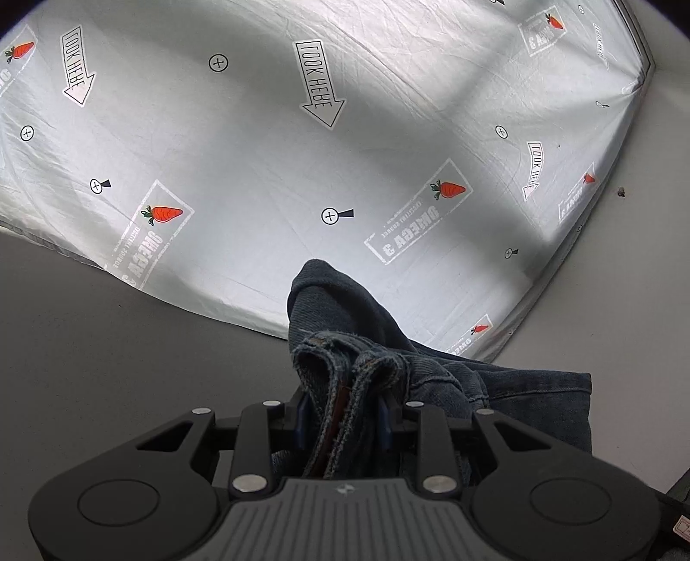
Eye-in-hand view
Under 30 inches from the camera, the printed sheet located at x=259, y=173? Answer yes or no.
Yes.
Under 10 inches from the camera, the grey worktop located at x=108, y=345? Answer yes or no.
No.
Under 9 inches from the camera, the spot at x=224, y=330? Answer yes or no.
No.
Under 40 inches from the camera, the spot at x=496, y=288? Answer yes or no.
Yes.
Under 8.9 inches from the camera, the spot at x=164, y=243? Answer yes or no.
No.
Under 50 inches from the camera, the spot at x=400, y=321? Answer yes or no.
Yes.
